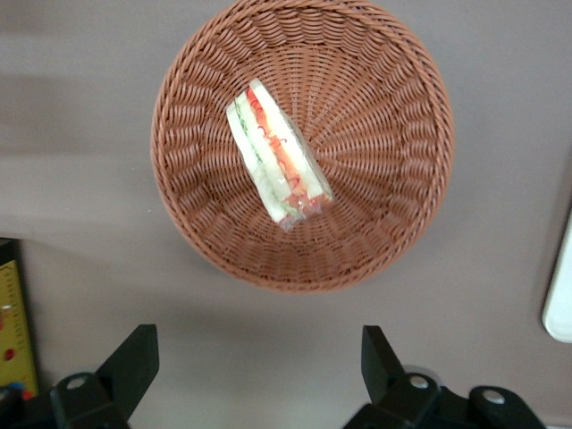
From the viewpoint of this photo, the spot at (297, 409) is 501mm away.
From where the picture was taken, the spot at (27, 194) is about 421mm away.
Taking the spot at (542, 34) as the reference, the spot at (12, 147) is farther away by 61mm.
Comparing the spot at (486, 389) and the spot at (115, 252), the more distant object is the spot at (115, 252).
